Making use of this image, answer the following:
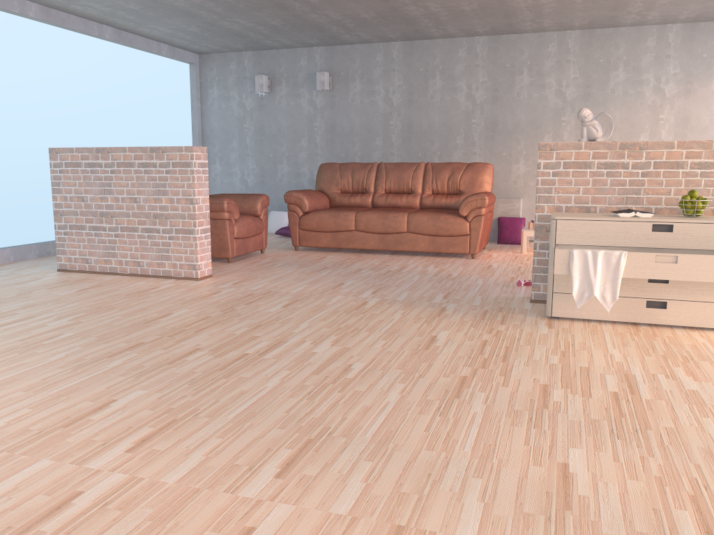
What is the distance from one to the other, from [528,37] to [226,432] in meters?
6.62

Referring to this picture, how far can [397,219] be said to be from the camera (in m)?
6.31

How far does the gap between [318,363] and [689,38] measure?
6.24 metres

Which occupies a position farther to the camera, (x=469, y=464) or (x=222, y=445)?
(x=222, y=445)

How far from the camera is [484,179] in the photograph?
6.71 meters

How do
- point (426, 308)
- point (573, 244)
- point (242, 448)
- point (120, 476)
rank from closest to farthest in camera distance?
1. point (120, 476)
2. point (242, 448)
3. point (573, 244)
4. point (426, 308)

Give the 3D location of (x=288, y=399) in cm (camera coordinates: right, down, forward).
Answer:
(-27, 51, 239)

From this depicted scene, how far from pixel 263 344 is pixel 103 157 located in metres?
2.81

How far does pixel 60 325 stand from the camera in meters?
3.52

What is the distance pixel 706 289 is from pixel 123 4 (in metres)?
5.65

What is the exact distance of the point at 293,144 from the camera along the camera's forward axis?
8.42 m

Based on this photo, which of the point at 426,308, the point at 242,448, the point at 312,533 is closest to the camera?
the point at 312,533

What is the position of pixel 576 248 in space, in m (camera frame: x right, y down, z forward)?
(1.32, -0.11, 3.70)

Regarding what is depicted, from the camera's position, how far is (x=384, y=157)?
317 inches

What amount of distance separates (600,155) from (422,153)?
413cm

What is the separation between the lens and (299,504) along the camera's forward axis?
165 cm

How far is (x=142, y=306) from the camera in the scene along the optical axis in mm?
4001

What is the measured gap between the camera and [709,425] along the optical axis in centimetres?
216

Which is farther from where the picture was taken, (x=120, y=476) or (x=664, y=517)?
(x=120, y=476)

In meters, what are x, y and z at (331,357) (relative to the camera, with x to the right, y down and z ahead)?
(-0.12, 0.43, 2.93)

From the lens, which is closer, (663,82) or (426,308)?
(426,308)

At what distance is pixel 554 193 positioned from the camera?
4.00 metres

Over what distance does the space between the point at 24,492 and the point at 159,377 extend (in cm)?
95
